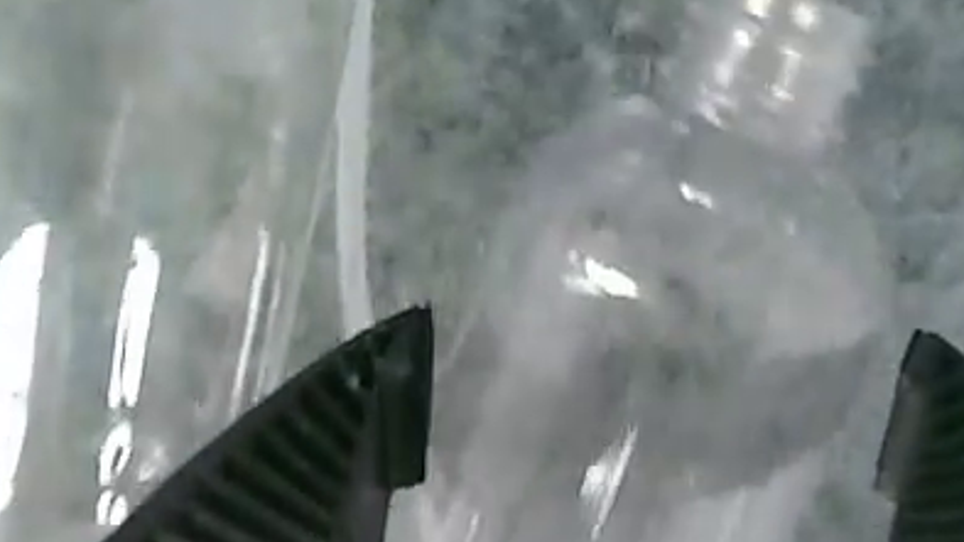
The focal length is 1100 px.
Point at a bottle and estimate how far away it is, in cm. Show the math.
Position in the image: (665, 349)
Opposite edges: (467, 326), (821, 471)
Size in the image = √((821 - 467)² + (471 - 326)²) = 383 px
Physical size ≈ 5.2 cm
Depth = focal length × physical size / size in the image = 1100 × 5.2 / 383 = 14.9 cm
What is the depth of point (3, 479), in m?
0.138
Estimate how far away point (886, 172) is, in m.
0.138
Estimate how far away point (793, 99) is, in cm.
13.4
